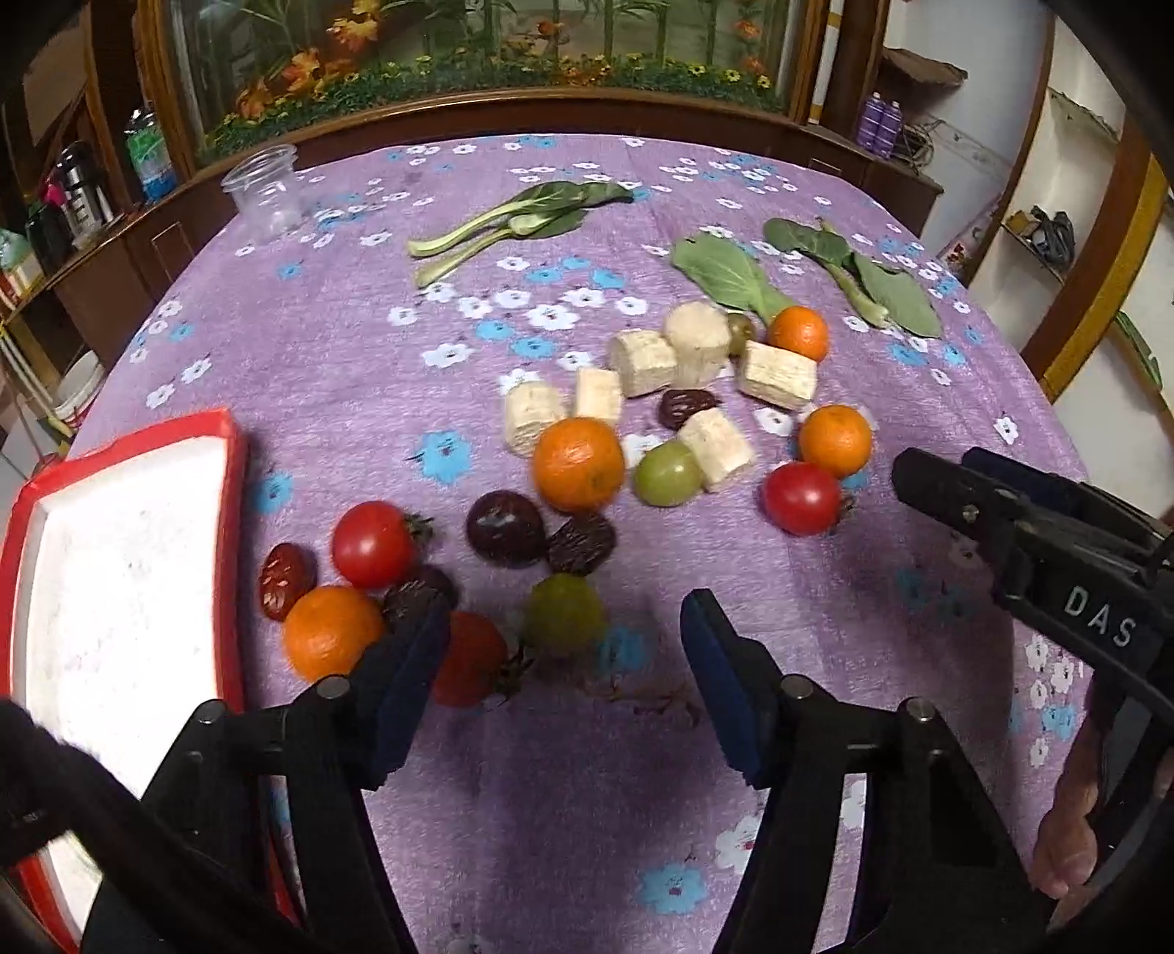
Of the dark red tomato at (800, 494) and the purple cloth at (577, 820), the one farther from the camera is the dark red tomato.
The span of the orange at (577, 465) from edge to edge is 3 centimeters.
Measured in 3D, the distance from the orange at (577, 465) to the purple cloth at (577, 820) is 12 centimeters.
